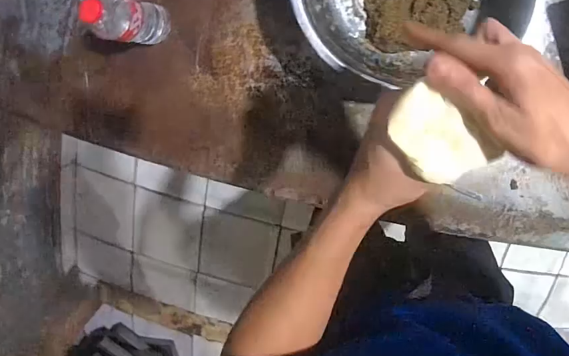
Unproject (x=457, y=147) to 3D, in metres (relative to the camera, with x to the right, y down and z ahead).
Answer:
(0.124, -0.021, 0.280)

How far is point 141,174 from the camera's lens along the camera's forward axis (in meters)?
1.533

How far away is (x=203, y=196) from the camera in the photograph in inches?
60.25

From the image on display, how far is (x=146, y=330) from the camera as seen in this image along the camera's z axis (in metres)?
1.795

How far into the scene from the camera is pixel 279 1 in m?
0.618

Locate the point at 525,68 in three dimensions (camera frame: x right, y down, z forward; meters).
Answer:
(0.159, -0.072, 0.236)

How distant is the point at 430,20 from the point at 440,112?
1.149 feet

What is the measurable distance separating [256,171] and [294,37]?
22.5 cm

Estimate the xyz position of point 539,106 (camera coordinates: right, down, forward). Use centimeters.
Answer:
(16.5, -4.5, 23.1)

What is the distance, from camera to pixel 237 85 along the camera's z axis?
0.659 meters

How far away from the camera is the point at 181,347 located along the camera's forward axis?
71.17 inches

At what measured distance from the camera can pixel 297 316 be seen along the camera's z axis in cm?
37.5

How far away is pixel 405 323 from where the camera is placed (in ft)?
1.300

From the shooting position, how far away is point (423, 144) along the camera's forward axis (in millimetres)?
282
